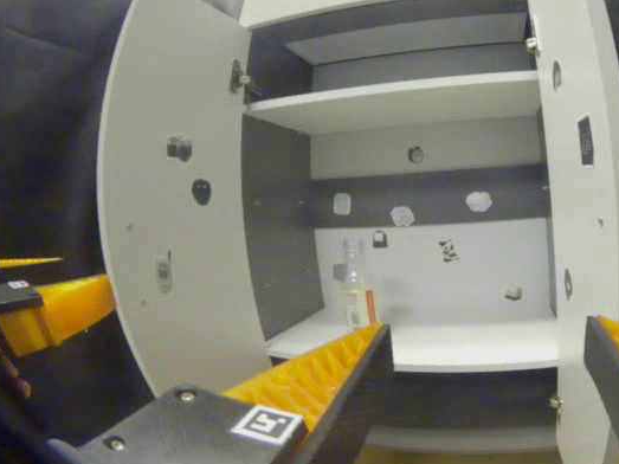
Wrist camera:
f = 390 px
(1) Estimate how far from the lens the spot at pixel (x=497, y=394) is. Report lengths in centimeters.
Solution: Close to 69 cm.
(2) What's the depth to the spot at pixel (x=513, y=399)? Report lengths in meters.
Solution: It's roughly 0.66 m from the lens.
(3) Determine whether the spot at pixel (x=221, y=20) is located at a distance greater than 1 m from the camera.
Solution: nope
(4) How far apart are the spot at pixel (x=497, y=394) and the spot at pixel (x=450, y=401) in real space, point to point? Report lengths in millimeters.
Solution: Best guess: 104 mm.
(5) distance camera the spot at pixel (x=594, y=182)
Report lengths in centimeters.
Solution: The camera is 21 cm from the spot at pixel (x=594, y=182).
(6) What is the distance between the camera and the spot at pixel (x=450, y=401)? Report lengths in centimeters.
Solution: Maybe 72 cm.
